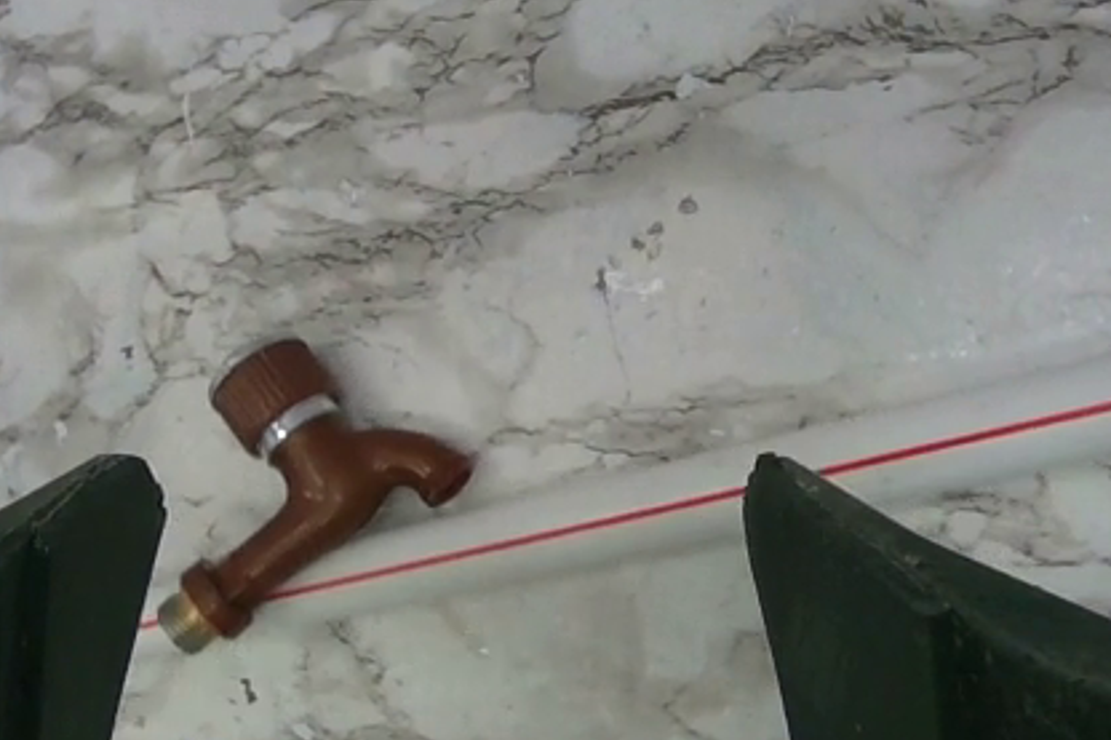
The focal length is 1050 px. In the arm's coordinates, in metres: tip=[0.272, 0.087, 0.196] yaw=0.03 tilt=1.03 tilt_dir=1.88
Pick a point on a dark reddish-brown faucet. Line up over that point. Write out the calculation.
Dark reddish-brown faucet: pixel (279, 396)
Going straight down, the gripper lands at: (721, 461)
Offset right in the image ≈ -0.141 m
Offset up in the image ≈ 0.022 m
Image right, in the arm's axes = (cos(yaw), sin(yaw)) = (cos(0.03), sin(0.03)) = (1.000, 0.030)
Image up, in the arm's axes = (-sin(yaw), cos(yaw)) = (-0.030, 1.000)
Move = offset right · image right + offset up · image up = -0.141 · (1.000, 0.030) + 0.022 · (-0.030, 1.000) = (-0.142, 0.018) m
Target = tip + move = (0.272, 0.087) + (-0.142, 0.018) = (0.130, 0.105) m
Length of the move = √((-0.142)² + 0.018²) = 0.143 m
Lined up already (within 0.02 m)? 0.143 ≥ 0.02, so no
